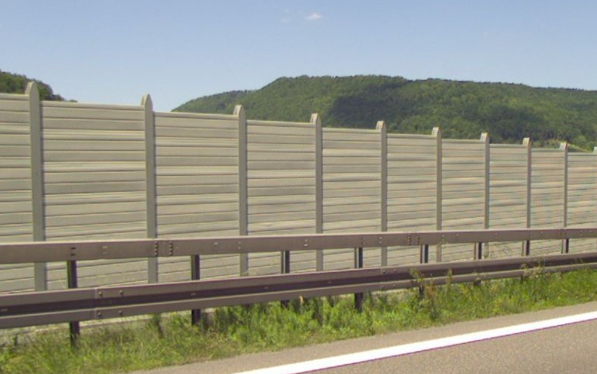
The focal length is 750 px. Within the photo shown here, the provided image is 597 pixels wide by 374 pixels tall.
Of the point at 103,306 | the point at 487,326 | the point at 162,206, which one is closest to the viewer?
the point at 103,306

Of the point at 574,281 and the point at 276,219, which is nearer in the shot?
the point at 574,281

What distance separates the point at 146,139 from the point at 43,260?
607 cm

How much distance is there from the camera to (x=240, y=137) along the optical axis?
560 inches

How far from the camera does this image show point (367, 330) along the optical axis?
8870mm

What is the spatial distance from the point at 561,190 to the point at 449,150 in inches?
213

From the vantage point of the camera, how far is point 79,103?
12.2 m

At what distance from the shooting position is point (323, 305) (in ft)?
30.0

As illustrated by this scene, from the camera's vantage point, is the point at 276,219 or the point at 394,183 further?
the point at 394,183

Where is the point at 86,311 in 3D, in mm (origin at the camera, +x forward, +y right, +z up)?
(7119, -2029, -1154)

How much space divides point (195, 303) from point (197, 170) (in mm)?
5957

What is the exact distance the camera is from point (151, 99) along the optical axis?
13.0 metres

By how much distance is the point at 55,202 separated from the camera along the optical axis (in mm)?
11880

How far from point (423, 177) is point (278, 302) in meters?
9.88

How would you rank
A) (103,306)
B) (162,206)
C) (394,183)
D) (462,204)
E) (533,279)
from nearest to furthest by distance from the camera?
(103,306) < (533,279) < (162,206) < (394,183) < (462,204)

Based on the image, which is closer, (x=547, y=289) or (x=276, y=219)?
(x=547, y=289)

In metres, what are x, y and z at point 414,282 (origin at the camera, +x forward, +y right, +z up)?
(10.19, 1.58, -1.26)

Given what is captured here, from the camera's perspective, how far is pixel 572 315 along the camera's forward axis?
10459mm

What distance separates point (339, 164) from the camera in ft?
52.5

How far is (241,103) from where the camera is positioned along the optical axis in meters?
14.1

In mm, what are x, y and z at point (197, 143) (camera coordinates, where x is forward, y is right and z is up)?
(13657, -1839, 759)

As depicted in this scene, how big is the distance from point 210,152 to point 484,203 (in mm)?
8586

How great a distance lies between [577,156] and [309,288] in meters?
16.0
